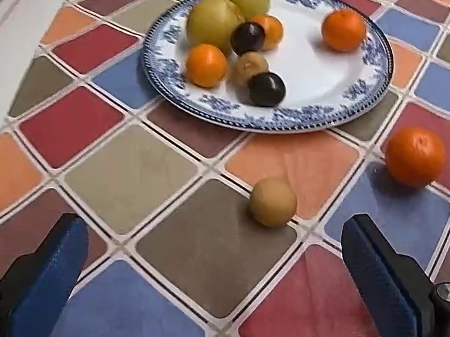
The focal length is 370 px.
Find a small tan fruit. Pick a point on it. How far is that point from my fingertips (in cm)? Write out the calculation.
Where the fingertips would meet: pixel (214, 215), depth ≈ 13.1 cm
Small tan fruit: pixel (273, 201), depth ≈ 18.7 cm
Ahead = object depth - fingertip depth = 18.7 - 13.1 = 5.6 cm
Right of the fingertips ≈ 3.1 cm
Down from the fingertips ≈ 0.8 cm
Distance = sqrt(ahead^2 + right^2 + down^2) = sqrt(5.6^2 + 3.1^2 + 0.8^2) = 6.5 cm
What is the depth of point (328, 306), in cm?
16.4
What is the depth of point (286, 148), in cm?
23.9
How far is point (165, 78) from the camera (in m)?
0.278
